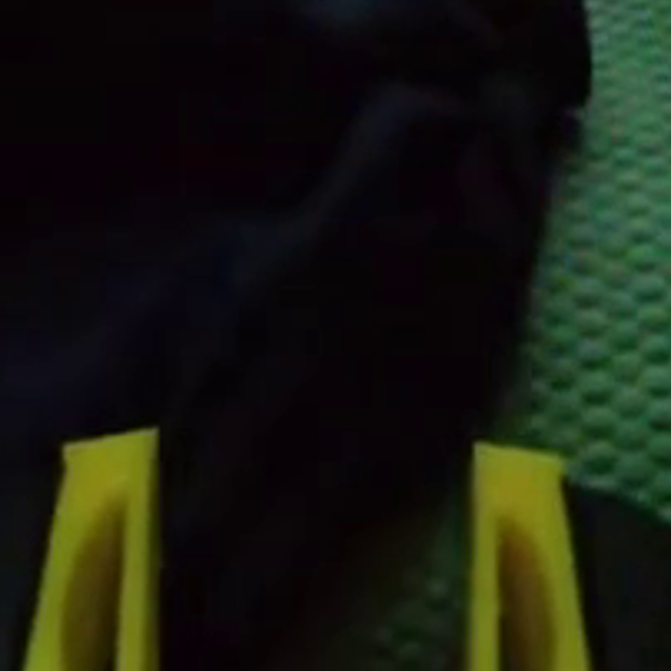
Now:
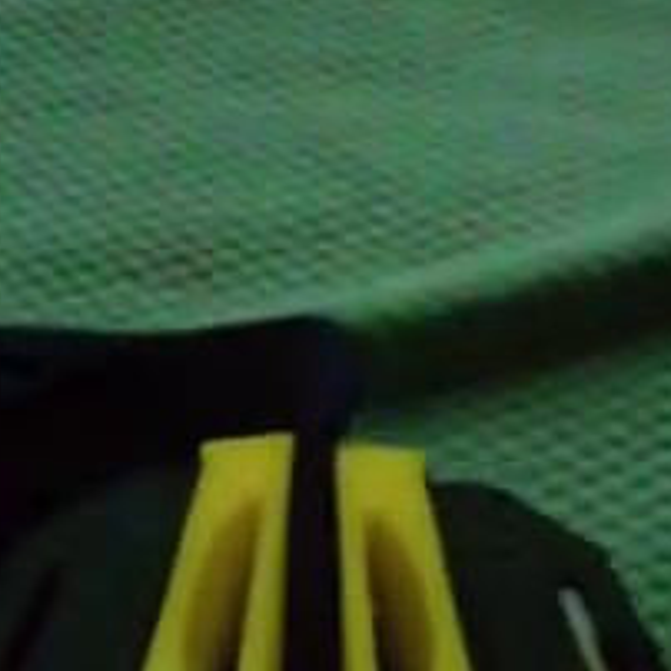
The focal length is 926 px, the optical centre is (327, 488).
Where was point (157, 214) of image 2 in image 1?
out of view
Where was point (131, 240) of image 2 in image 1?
out of view
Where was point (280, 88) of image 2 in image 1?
out of view
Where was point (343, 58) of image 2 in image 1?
out of view
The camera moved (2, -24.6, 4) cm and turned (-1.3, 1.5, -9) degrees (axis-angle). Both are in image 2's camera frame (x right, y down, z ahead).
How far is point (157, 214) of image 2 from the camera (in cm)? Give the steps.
In image 1: out of view, so can't triangulate
Depth ≈ 26.9 cm
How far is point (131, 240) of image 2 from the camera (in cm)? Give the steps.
In image 1: out of view, so can't triangulate
Depth ≈ 26.6 cm
